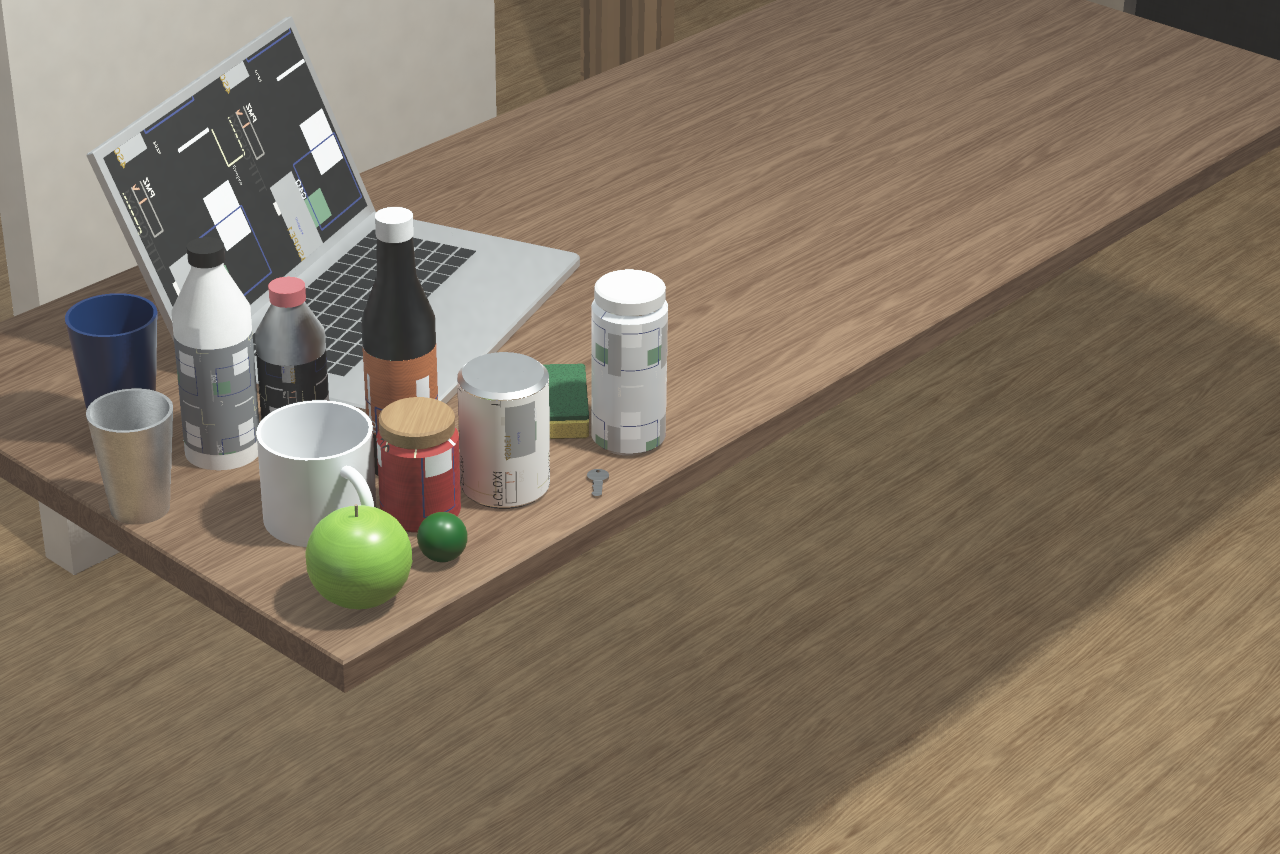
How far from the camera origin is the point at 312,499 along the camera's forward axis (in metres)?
1.993

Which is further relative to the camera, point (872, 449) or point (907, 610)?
point (872, 449)

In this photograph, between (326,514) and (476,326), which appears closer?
(326,514)

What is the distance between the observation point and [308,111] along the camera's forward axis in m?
2.435

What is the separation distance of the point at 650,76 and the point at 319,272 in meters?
0.592

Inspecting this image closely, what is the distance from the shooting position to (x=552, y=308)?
2.362m

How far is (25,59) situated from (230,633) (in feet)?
2.577

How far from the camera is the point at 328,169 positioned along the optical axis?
244.9 centimetres

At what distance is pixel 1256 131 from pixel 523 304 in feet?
2.898

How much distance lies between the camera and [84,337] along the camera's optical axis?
2.082 metres

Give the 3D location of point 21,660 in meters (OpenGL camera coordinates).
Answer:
(-0.794, -0.300, -3.247)

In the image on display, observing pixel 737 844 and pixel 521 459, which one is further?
pixel 737 844

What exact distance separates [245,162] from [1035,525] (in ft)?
5.123

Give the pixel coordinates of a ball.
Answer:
[442, 537]

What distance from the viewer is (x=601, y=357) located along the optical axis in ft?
6.876

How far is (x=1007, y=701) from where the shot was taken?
319.7cm

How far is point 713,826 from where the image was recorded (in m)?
2.983

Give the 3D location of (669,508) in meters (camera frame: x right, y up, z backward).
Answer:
(0.042, -0.115, -3.571)
